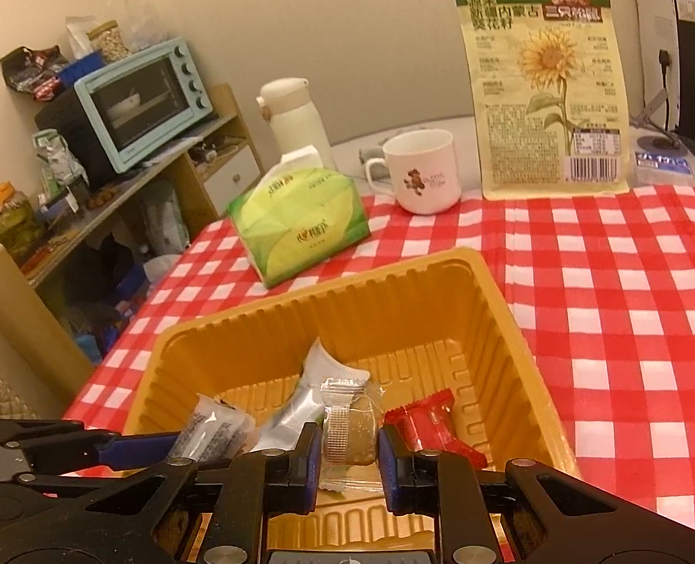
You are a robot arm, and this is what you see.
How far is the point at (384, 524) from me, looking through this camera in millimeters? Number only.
224
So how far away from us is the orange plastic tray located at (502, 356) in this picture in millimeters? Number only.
236
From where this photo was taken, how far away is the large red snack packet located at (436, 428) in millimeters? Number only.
235
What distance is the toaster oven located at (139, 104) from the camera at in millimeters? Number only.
1055
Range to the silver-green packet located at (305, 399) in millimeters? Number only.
289
